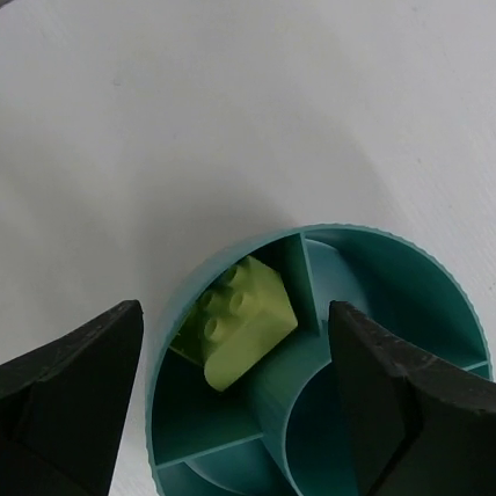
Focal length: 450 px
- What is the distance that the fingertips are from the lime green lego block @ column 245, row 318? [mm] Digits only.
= 15
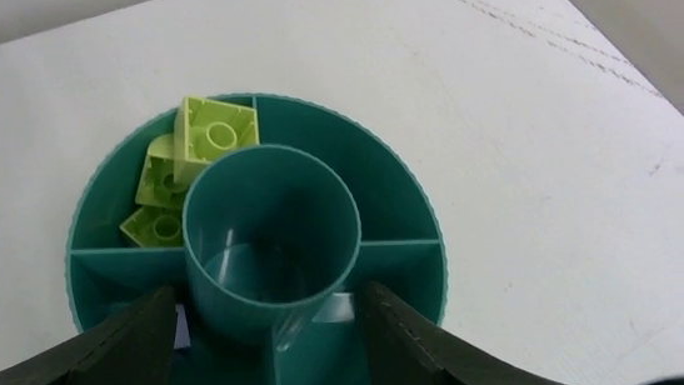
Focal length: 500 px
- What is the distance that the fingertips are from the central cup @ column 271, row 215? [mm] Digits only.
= 93
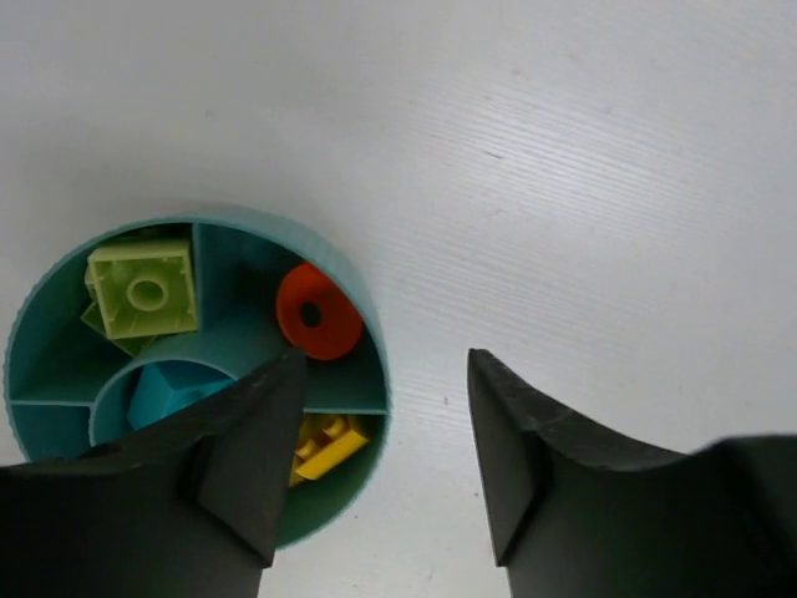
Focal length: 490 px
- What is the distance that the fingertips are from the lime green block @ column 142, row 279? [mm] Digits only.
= 94
